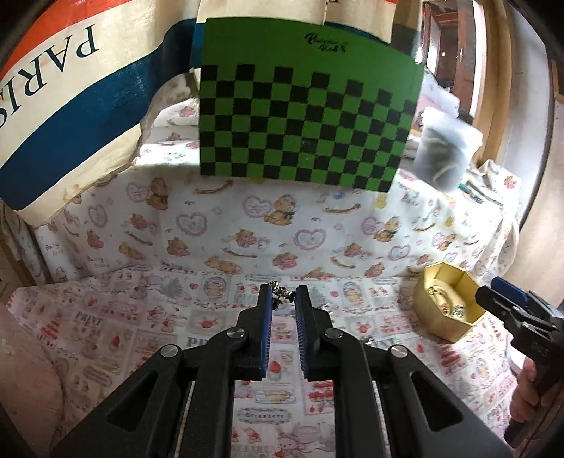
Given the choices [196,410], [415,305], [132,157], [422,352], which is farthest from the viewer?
[415,305]

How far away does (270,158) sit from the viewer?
163mm

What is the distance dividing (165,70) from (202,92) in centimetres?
5.2

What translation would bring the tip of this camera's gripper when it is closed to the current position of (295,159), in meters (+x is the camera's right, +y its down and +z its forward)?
(0.012, -0.095, 0.034)

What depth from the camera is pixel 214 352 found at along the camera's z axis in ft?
0.22

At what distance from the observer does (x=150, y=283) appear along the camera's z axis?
0.766 feet

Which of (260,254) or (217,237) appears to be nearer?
(217,237)

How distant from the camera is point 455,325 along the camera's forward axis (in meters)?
0.19

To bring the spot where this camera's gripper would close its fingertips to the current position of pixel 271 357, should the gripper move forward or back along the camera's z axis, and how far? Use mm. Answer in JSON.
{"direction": "forward", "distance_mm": 54}

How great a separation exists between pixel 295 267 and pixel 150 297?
0.606 ft

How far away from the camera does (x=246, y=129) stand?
0.15m

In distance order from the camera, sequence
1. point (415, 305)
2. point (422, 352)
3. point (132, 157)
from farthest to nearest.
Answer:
point (415, 305)
point (422, 352)
point (132, 157)

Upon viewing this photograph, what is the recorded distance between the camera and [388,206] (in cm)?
22.0

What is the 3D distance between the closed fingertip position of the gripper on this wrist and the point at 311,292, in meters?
0.14

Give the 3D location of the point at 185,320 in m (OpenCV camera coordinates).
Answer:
(-0.101, 0.091, 0.202)

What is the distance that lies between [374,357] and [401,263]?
257 mm

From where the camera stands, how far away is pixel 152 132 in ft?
0.80

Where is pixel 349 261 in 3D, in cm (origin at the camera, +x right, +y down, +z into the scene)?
(9.0, 3.4, 27.3)

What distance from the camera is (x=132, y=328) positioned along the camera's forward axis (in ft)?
0.59

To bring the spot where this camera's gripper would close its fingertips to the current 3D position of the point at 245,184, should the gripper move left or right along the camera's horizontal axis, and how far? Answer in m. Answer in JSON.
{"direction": "left", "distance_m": 0.033}

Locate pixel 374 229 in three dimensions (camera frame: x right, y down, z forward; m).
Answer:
(0.110, -0.007, 0.238)

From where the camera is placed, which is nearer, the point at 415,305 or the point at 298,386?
the point at 298,386

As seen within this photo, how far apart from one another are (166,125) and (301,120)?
0.21 meters

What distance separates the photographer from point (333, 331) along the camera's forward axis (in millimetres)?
79

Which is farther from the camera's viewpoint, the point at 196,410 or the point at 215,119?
the point at 215,119

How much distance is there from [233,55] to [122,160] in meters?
0.15

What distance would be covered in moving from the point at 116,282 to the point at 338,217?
0.30m
